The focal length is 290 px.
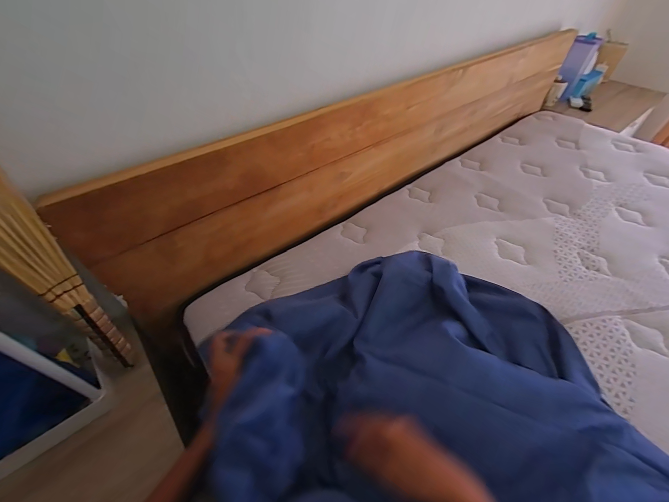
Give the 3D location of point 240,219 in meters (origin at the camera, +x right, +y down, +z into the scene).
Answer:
(-0.205, -0.069, 0.634)

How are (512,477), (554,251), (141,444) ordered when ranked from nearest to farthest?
(512,477), (141,444), (554,251)

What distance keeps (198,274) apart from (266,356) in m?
0.338

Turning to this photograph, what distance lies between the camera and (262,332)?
444 mm

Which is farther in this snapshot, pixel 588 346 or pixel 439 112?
pixel 439 112

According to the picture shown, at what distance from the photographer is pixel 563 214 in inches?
32.95

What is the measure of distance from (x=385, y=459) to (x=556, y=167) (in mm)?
1094

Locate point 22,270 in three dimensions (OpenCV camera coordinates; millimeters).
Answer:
(-432, 27, 405)

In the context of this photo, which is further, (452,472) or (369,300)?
(369,300)

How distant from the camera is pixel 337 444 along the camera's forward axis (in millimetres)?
384

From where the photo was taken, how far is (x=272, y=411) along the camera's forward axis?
1.193 feet

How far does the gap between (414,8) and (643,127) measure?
169.1 centimetres

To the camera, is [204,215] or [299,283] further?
[299,283]

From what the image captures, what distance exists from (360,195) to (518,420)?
630mm

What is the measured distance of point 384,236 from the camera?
2.573 ft

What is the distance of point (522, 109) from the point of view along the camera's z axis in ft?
4.106

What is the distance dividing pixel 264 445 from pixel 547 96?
66.31 inches

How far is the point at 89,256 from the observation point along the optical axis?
19.11 inches

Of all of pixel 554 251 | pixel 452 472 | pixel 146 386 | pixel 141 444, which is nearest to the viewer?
pixel 452 472

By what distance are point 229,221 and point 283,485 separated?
0.466 m

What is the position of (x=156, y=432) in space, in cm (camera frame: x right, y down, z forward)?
(-30.6, 31.1, 50.3)

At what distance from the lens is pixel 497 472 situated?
38.2cm

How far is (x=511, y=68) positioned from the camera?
0.975m
